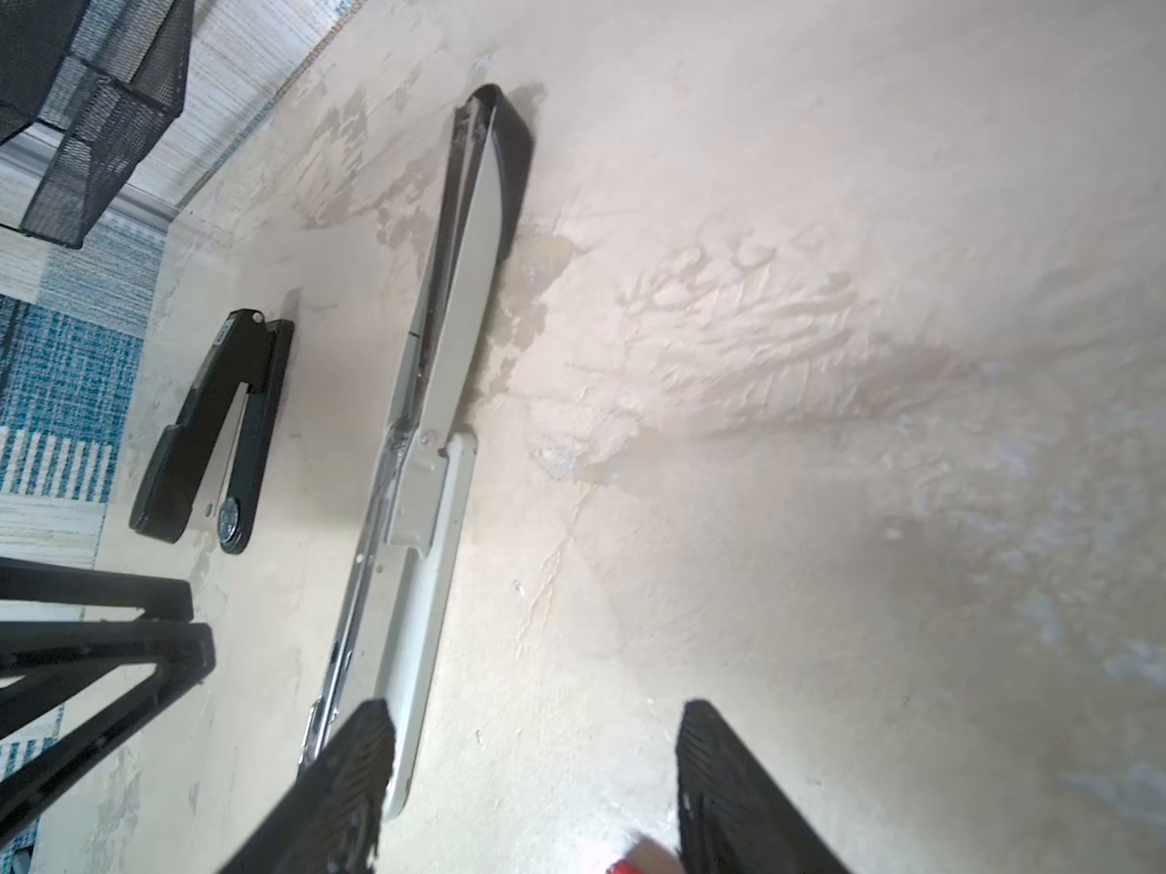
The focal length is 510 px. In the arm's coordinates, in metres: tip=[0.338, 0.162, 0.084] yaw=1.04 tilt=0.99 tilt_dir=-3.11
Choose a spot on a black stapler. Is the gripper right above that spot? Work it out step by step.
Black stapler: at (212, 437)
Where the gripper would land: (681, 695)
Error right in the image: about -0.284 m
Error up in the image: about 0.127 m
Image right, in the arm's axes = (cos(yaw), sin(yaw)) = (cos(1.04), sin(1.04)) = (0.506, 0.862)
Image up, in the arm's axes = (-sin(yaw), cos(yaw)) = (-0.862, 0.506)
Move = error right * image right + error up * image up = -0.284 * (0.506, 0.862) + 0.127 * (-0.862, 0.506) = (-0.253, -0.181) m
Goal = tip + move = (0.338, 0.162) + (-0.253, -0.181) = (0.085, -0.019) m
Length of the move = sqrt((-0.253)^2 + (-0.181)^2) = 0.311 m
Lined up (within 0.02 m)? 0.311 >= 0.02, so no
